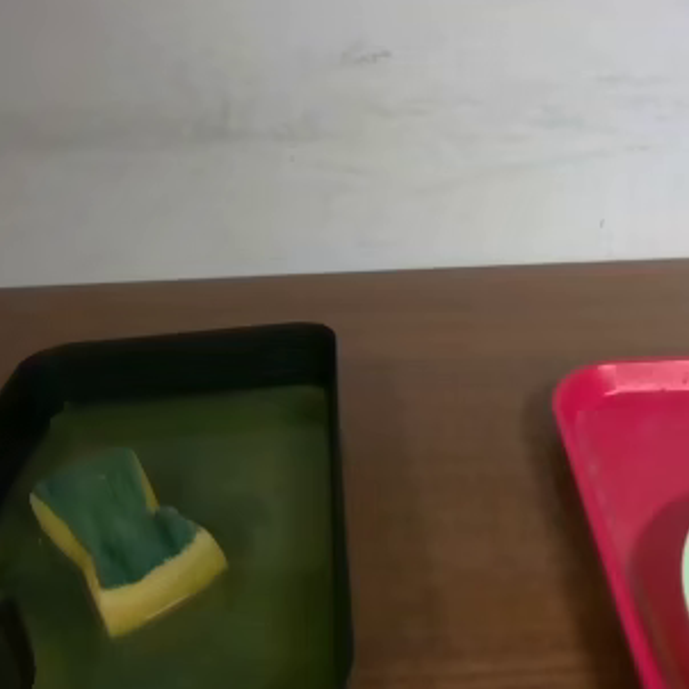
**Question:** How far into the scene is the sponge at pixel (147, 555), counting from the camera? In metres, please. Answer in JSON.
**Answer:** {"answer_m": 0.311}

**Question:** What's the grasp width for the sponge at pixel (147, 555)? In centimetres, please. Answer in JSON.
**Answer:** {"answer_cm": 4.4}

